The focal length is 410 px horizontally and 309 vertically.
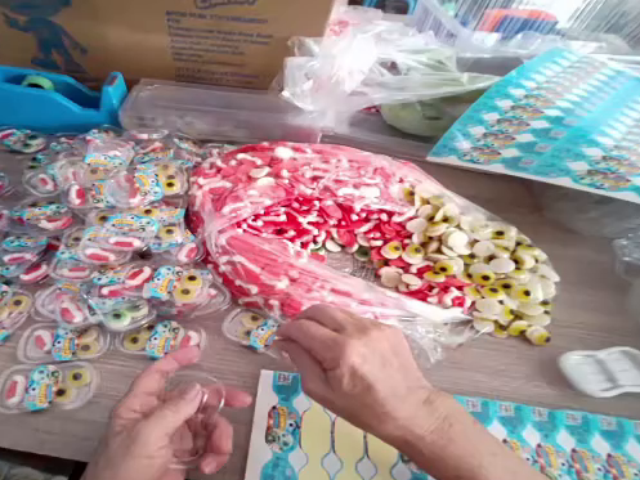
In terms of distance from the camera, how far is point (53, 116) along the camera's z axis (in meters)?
0.49

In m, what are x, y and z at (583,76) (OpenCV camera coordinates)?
(0.318, -0.273, 0.599)

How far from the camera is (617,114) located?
1.789 feet

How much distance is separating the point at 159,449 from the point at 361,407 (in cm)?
13.1

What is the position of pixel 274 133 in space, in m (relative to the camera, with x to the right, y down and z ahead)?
(-0.069, -0.200, 0.574)

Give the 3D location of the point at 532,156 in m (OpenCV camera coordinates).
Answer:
(0.213, -0.117, 0.490)

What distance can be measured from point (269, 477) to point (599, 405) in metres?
0.31

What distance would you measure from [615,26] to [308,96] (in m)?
0.77

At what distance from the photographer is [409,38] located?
66.3 cm

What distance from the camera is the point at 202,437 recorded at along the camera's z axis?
0.29 meters

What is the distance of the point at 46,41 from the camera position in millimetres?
487

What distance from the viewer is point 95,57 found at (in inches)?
20.15

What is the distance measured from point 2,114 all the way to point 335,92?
448 mm

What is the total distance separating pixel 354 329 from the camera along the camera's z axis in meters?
0.29

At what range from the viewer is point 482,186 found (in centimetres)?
63.9

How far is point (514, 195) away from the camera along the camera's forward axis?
2.069 ft

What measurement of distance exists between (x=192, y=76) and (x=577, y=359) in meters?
0.62
